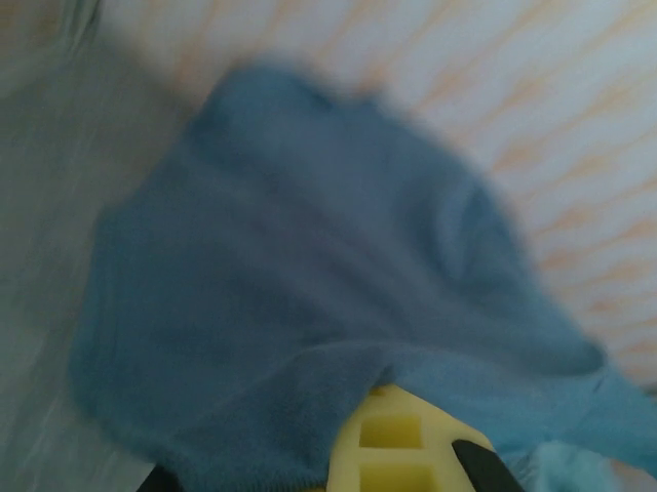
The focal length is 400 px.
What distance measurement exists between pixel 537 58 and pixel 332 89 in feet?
0.84

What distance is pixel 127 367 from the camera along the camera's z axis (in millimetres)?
382

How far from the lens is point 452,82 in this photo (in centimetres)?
51.1

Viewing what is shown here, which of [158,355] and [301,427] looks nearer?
[301,427]

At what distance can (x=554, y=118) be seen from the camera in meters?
0.51

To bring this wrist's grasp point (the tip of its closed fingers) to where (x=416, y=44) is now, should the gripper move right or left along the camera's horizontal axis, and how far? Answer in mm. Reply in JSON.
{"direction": "right", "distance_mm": 112}

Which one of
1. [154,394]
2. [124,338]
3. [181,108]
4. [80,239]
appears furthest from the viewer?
[181,108]

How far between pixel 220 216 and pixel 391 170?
0.808 feet

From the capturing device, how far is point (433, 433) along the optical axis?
0.216ft

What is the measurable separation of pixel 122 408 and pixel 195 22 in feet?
1.61

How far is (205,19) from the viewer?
54.3 centimetres

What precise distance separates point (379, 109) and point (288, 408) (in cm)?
54.3

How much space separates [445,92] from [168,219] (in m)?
0.38

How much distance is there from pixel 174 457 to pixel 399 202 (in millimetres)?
525

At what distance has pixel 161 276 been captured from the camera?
1.418 ft

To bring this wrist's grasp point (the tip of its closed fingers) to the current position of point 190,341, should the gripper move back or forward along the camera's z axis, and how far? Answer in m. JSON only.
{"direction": "forward", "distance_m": 0.301}

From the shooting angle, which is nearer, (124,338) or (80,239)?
(124,338)

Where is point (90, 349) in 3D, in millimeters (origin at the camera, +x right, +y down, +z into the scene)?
(-226, 99, 390)

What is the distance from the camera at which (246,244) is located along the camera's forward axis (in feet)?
1.50

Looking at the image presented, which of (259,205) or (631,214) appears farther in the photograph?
(631,214)

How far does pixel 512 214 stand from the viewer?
622 mm

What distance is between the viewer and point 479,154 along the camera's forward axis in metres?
0.57

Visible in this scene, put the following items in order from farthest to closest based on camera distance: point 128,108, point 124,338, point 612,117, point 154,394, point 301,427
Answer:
point 128,108 > point 612,117 > point 124,338 > point 154,394 > point 301,427

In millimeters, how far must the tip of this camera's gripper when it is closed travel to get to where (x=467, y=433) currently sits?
36

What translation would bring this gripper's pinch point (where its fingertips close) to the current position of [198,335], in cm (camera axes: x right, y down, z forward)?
(-12.5, 5.3, 30.4)

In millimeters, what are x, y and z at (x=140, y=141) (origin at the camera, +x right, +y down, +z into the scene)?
(-239, -137, 524)

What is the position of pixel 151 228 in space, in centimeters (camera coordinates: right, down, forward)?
(-19.8, -2.2, 46.4)
